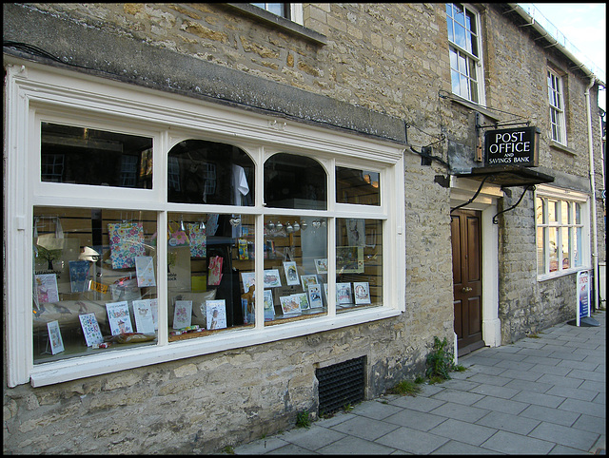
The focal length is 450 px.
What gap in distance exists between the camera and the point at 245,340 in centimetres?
406

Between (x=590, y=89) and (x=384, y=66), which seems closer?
(x=384, y=66)

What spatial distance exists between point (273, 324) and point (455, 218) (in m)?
4.15

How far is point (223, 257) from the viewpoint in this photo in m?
4.38

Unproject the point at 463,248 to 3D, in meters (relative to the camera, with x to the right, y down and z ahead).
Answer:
(2.69, 0.33, 7.59)

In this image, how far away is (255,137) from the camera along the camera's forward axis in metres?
4.23

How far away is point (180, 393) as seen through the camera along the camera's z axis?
3594 mm

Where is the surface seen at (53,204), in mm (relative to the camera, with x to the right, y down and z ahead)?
(-1771, -171, 3178)

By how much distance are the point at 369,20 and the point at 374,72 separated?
641mm

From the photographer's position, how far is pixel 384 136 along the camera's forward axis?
549 centimetres

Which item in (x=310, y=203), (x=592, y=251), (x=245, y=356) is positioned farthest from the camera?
(x=592, y=251)

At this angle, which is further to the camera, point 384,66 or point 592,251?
point 592,251

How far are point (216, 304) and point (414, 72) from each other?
403 cm

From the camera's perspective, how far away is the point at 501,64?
8297mm

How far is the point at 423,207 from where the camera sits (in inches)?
239

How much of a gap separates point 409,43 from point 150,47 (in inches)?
146

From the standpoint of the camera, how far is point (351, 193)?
5289 mm

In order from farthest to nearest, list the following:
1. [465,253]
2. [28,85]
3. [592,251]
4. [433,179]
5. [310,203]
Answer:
[592,251], [465,253], [433,179], [310,203], [28,85]

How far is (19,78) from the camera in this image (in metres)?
2.95

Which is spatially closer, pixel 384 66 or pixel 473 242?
pixel 384 66

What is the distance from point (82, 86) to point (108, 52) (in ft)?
1.16

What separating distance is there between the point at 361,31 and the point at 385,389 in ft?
14.1

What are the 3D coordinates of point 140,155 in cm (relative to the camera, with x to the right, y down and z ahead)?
(-133, -60, 365)
